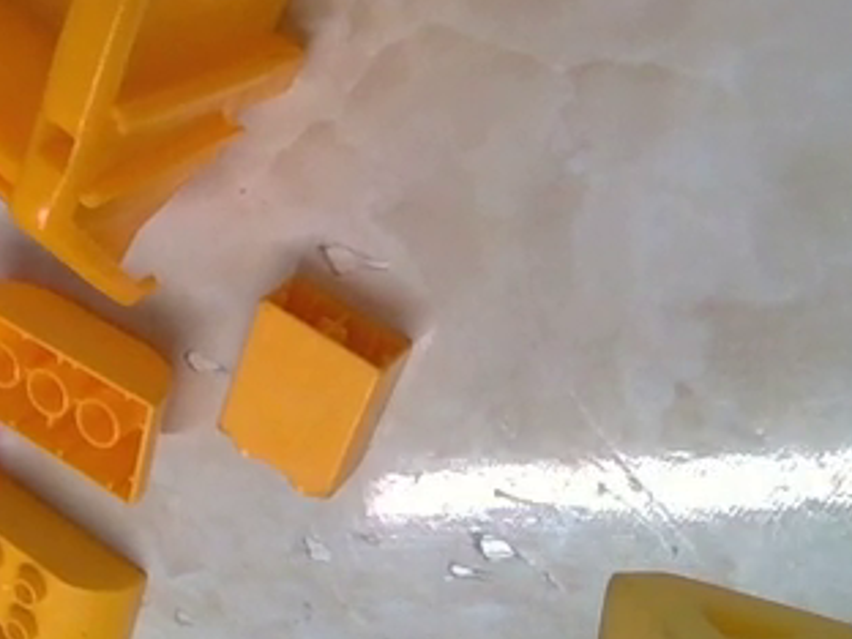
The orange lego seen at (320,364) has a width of 32 mm.
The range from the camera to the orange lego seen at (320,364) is 229 mm.
